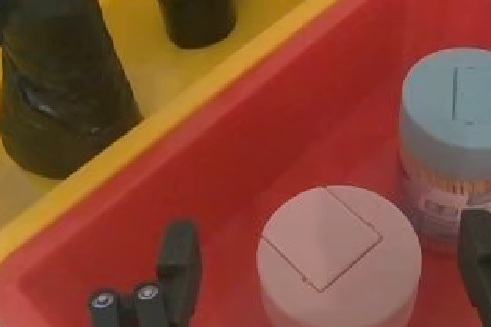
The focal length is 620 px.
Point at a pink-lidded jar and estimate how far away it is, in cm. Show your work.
Location: (336, 266)
Edge pixels: (258, 271), (421, 271)
Size in pixels = 421 - 258 = 163 px
Physical size ≈ 4.7 cm
Depth = focal length · physical size / size in pixels = 620 · 4.7 / 163 = 17.9 cm
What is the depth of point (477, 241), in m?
0.16
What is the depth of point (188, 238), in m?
0.16
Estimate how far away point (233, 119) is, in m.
0.25
